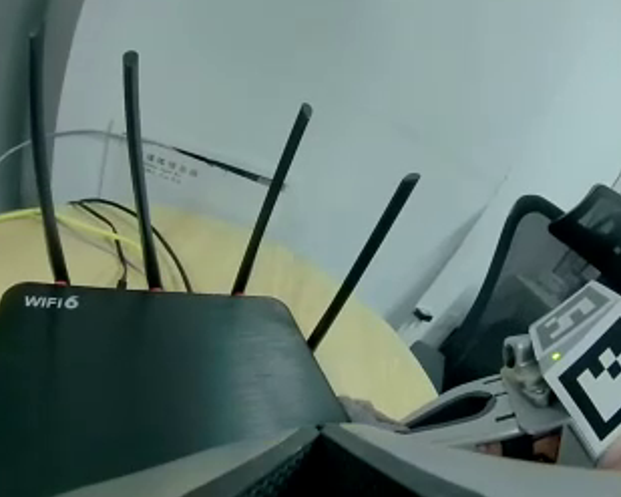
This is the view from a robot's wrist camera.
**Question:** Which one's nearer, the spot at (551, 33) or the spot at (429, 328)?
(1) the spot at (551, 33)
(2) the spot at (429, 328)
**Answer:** 1

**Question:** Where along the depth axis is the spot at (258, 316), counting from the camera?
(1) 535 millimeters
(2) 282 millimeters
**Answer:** 2

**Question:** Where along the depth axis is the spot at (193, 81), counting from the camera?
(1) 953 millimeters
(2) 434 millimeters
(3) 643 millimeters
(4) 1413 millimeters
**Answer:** 2

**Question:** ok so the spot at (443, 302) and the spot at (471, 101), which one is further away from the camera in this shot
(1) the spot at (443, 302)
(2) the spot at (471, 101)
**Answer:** 1

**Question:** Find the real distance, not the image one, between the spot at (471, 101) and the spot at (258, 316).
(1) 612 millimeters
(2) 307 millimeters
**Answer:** 1

